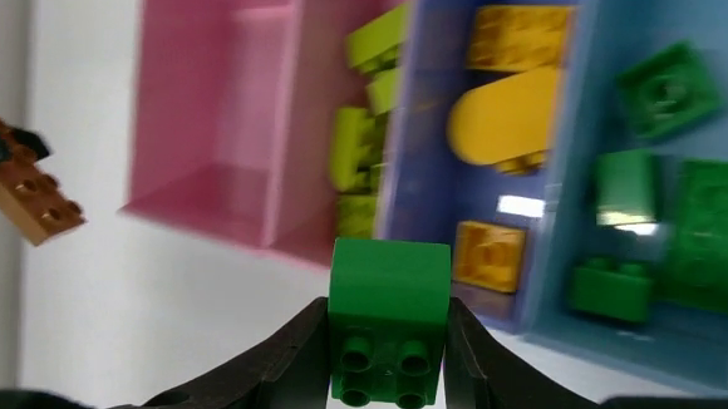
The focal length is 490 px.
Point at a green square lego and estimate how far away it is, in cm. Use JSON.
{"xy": [390, 286], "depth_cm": 12.9}
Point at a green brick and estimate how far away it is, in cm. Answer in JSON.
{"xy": [723, 202], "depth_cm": 20.6}
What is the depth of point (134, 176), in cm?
35.4
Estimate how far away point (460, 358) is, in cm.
9.9
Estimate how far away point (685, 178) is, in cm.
21.4
